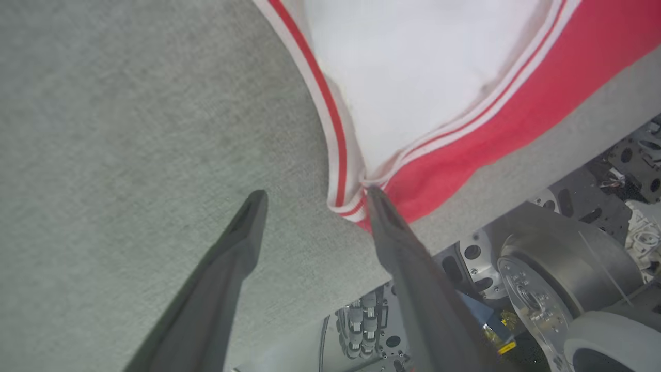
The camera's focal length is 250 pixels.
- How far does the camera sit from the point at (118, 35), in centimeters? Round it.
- Approximately 10 cm.
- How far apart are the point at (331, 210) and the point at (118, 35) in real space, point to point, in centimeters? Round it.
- The distance is about 12 cm.
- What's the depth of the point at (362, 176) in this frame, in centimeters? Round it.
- Depth: 12 cm.
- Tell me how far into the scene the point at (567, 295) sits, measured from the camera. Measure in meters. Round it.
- Looks like 0.31 m.
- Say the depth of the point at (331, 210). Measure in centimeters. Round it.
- Estimated at 13 cm.
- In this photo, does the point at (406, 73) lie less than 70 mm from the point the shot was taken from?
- no
